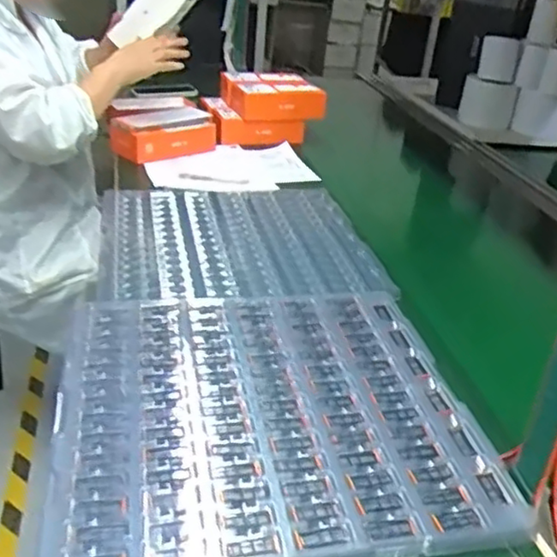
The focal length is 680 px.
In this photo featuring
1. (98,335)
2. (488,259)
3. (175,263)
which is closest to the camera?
(98,335)

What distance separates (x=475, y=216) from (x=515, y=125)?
330 mm

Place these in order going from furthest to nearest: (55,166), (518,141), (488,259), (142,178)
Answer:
(488,259) > (518,141) > (142,178) > (55,166)

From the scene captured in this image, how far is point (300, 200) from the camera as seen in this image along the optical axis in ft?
3.970

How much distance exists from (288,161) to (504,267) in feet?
3.138

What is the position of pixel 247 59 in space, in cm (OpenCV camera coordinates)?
(-11.0, -77.4, 243.6)

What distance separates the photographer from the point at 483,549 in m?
0.530

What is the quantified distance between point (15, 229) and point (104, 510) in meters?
0.994

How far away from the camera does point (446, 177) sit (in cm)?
201.0

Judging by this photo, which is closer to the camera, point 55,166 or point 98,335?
point 98,335

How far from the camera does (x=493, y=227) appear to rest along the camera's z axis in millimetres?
2032

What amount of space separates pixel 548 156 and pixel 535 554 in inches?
58.96

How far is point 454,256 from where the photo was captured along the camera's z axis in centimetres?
216.8

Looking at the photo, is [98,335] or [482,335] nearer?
[98,335]

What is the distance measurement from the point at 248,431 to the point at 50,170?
0.901 metres

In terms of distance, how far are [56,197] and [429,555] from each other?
3.612 feet

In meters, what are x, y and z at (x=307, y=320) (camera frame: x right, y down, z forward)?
(0.034, 0.051, 0.808)

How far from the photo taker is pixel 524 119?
1803 mm

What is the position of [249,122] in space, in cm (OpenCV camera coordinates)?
(-6.4, -34.7, 153.0)

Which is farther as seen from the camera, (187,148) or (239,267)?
(187,148)

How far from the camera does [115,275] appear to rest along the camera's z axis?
2.924 feet

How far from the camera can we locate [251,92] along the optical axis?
1.542m

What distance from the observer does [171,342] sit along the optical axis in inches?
29.72
